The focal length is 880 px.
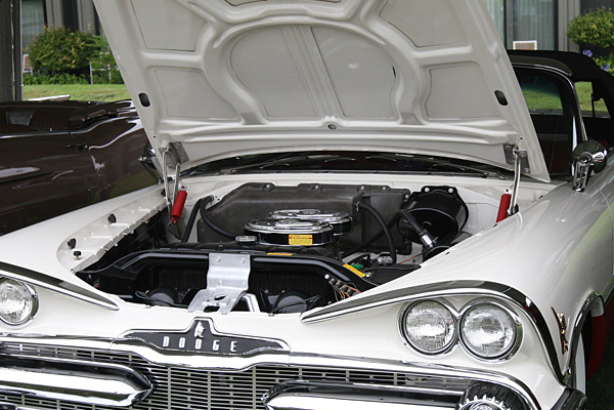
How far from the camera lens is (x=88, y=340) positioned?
2482 millimetres

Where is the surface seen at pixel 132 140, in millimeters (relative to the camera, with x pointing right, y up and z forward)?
(-1093, 401, 5574)

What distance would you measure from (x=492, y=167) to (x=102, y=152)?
8.56 feet

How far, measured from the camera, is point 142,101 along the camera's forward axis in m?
3.51

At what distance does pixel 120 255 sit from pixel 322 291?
0.85 m

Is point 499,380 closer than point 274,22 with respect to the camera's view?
Yes

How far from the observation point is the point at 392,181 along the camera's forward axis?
141 inches

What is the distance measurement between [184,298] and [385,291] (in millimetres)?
797

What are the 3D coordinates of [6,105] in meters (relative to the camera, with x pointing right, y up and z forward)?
(-2.07, 0.69, 6.18)

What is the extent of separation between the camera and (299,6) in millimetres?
2928

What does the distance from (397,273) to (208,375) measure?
0.74 metres

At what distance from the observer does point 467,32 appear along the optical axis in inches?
109

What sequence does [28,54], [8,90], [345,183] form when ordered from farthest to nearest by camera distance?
[28,54] → [8,90] → [345,183]

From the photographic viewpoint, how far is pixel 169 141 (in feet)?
12.2

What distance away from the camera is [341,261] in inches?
110

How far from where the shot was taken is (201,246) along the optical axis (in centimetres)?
298

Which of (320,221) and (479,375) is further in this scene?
(320,221)

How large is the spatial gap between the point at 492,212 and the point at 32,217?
2.48 meters

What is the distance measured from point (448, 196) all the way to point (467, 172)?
0.30 metres

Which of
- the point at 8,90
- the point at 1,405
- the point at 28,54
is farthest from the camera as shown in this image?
the point at 28,54

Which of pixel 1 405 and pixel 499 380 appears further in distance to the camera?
pixel 1 405

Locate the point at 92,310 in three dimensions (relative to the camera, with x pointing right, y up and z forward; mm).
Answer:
(-618, -304, 2568)

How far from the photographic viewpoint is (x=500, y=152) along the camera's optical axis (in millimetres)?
3292
